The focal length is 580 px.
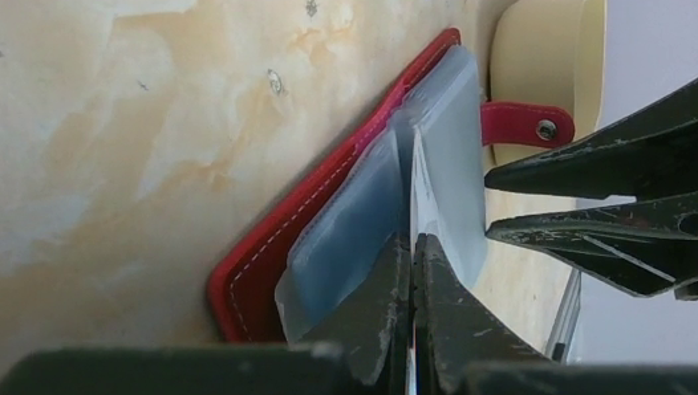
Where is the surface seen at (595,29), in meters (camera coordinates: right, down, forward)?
(0.180, -0.122, 0.396)

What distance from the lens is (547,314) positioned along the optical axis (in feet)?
1.766

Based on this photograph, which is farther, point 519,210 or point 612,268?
point 519,210

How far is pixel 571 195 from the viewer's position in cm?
25.4

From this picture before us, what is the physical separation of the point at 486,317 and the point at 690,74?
0.719m

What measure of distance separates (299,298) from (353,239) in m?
0.024

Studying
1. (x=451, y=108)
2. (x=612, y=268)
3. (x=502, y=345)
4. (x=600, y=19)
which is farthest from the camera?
(x=600, y=19)

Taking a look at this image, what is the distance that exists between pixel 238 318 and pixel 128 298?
0.025 metres

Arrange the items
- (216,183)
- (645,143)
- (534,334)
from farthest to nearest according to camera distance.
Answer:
(534,334)
(645,143)
(216,183)

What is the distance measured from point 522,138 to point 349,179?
0.136 meters

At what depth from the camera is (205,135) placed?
0.366 ft

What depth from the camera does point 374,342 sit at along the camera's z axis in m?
0.079

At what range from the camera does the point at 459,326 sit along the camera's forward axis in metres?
0.085

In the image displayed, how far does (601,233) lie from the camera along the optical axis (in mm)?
219

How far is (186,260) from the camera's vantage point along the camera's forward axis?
11.0cm

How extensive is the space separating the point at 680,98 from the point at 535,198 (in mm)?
181

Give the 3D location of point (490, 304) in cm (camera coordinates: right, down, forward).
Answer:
(8.1, 6.1, 32.5)

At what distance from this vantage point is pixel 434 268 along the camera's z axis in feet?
0.372

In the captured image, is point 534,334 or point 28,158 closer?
point 28,158

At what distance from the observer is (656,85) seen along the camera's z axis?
2.240 ft

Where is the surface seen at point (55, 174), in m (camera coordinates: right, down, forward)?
(-0.041, -0.003, 0.086)

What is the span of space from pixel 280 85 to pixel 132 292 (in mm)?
55

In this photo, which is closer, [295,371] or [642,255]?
[295,371]
